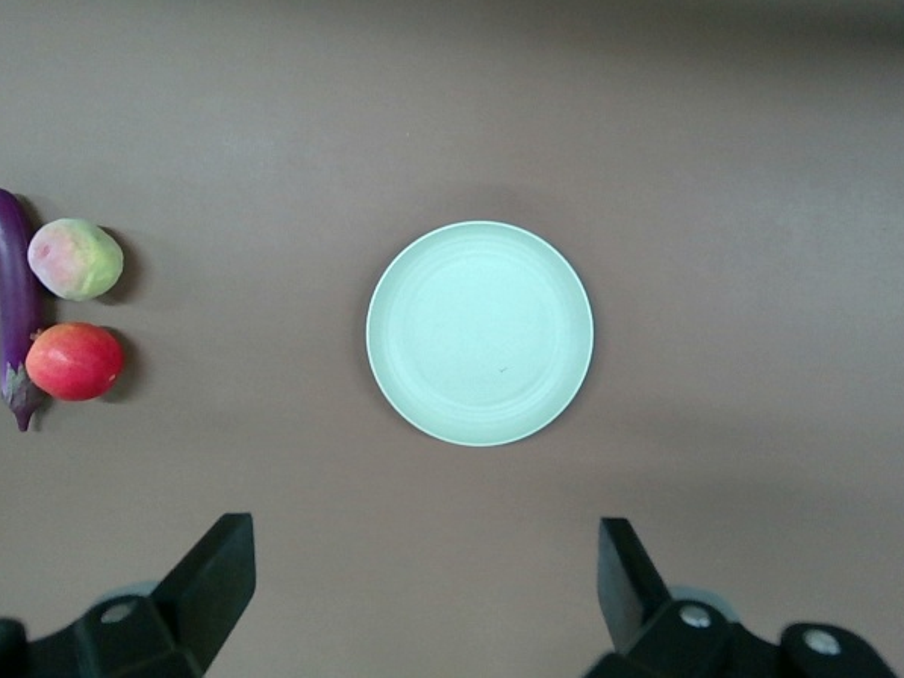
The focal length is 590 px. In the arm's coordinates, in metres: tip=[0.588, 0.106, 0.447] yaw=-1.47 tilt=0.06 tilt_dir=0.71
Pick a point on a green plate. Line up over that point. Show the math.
Green plate: at (477, 326)
Spot straight below the gripper: (471, 348)
Error right in the image ≈ 0.006 m
Error up in the image ≈ 0.022 m
Image right, in the arm's axes = (cos(yaw), sin(yaw)) = (cos(-1.47), sin(-1.47)) = (0.101, -0.995)
Image up, in the arm's axes = (-sin(yaw), cos(yaw)) = (0.995, 0.101)
Move = error right × image right + error up × image up = 0.006 × (0.101, -0.995) + 0.022 × (0.995, 0.101) = (0.022, -0.004) m
Target = tip + move = (0.588, 0.106) + (0.022, -0.004) = (0.610, 0.102) m
Distance to move = √(0.022² + (-0.004)²) = 0.022 m
Lined up to begin with (within 0.02 m)? 0.022 ≥ 0.02, so no
